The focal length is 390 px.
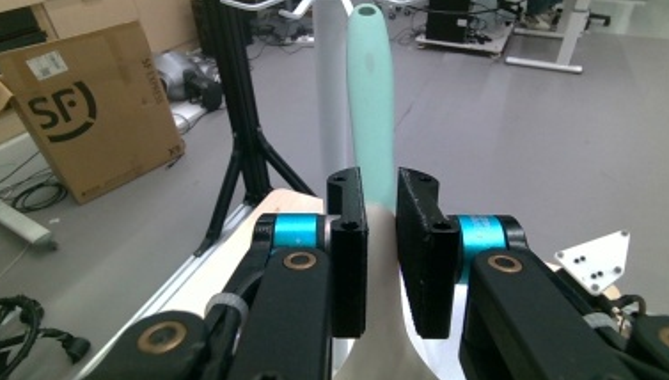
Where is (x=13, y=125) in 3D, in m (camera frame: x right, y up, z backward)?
(-1.772, 0.359, -2.142)

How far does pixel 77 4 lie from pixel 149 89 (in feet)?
3.553

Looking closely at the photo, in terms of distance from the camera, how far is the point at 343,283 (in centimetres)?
7.9

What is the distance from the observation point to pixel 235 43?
3.968ft

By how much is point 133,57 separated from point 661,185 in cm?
231.1

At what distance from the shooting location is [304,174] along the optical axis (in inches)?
70.94

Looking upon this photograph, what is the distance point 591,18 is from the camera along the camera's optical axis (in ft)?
11.153

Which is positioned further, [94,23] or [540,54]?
[540,54]

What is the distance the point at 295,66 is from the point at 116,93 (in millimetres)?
1450

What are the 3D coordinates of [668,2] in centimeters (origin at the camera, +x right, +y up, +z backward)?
(338.1, 189.8, -377.1)

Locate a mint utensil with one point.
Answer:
(371, 95)

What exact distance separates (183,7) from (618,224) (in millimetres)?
3031

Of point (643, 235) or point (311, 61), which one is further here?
point (311, 61)

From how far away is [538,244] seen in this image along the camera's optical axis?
4.609 feet

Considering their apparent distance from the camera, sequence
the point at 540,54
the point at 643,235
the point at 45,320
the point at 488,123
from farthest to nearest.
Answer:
the point at 540,54 > the point at 488,123 > the point at 643,235 > the point at 45,320

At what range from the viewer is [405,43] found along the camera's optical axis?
3080mm

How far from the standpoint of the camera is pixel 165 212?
1647 millimetres

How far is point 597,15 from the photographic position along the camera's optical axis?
3.384 meters
